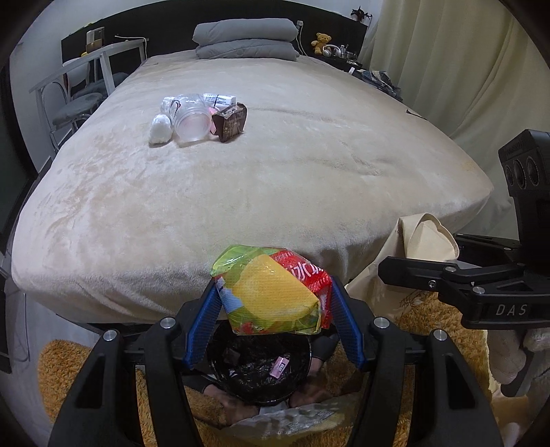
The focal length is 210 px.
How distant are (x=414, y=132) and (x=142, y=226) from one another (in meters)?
0.797

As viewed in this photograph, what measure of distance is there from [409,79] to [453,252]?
190.4cm

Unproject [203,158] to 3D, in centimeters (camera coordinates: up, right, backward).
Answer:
(10.6, -10.7, -29.0)

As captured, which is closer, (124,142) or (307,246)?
(307,246)

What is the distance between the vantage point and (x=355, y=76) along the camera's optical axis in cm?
125.8

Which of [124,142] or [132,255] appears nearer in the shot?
[132,255]

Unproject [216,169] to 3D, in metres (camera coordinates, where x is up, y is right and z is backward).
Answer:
(0.084, -0.083, -0.279)

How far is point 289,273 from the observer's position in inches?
4.22

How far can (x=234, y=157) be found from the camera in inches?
11.86

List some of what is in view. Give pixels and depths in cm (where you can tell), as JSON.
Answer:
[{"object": "cream plush bed cover", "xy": [309, 171], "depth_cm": 31.4}, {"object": "clear plastic cup", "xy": [193, 123]}, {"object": "black bag", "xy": [261, 374], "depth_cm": 49.4}, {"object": "orange shaggy rug", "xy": [68, 361]}, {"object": "crinkled snack packet", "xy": [272, 292], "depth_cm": 10.1}, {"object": "small pink-labelled scrap", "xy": [279, 365], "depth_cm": 50.5}]

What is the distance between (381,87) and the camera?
4.100 ft

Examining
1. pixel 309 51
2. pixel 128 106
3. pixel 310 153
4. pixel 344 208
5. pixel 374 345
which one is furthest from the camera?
pixel 309 51

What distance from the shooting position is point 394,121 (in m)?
0.574

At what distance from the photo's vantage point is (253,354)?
0.528m

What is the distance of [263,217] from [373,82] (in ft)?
5.728

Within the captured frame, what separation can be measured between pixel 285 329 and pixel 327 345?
547 mm

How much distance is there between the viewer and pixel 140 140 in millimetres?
304

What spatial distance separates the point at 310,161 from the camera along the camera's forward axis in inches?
12.97
